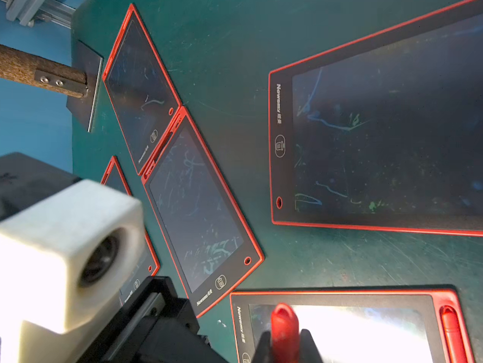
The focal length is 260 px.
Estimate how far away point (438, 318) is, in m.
0.18
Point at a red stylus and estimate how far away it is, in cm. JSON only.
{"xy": [286, 327], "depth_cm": 8.4}
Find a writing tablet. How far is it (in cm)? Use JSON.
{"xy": [207, 235], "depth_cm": 31.9}
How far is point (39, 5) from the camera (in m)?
0.50
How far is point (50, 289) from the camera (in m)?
0.07
